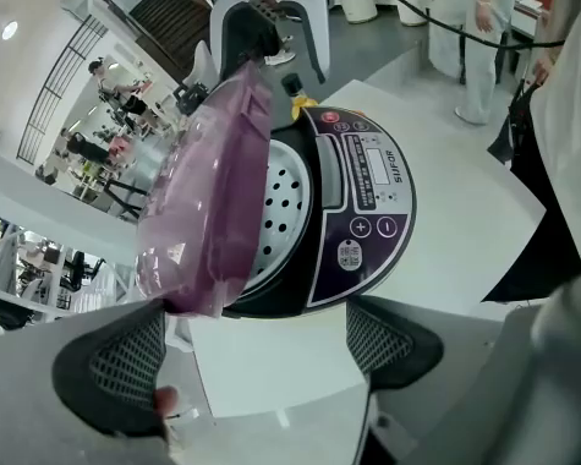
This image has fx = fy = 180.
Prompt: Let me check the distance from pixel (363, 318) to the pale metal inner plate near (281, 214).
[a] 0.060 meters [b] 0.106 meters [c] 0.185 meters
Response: c

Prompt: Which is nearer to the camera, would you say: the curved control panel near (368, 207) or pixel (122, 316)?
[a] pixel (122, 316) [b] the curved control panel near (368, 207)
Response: a

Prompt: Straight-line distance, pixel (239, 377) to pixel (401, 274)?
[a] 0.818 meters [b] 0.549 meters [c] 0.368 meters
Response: c

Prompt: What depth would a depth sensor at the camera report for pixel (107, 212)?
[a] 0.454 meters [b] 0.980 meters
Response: b

